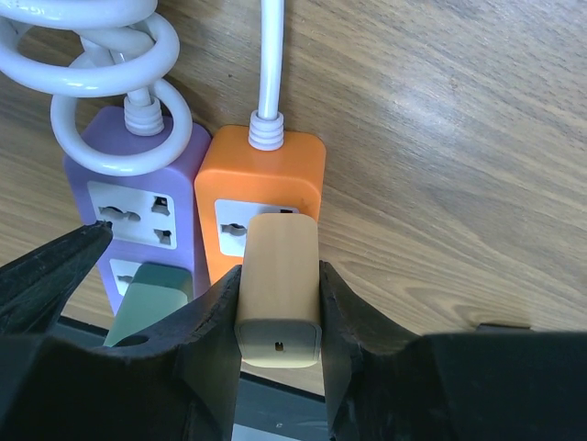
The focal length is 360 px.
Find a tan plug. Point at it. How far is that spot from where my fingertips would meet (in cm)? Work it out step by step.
Where the fingertips would meet: at (282, 270), depth ≈ 14.9 cm
Tan plug: at (278, 331), depth ≈ 11.4 cm
Forward = object depth − fingertip depth = 11.4 − 14.9 = -3.5 cm
Right of the fingertips ≈ 0.0 cm
Down from the fingertips ≈ 1.5 cm
Distance = √(forward² + right² + down²) = √((-3.5)² + 0.0² + 1.5²) = 3.8 cm
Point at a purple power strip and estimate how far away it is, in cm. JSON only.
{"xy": [106, 135], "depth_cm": 13.9}
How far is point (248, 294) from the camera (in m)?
0.116
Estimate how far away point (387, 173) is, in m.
0.165
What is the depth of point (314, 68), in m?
0.135
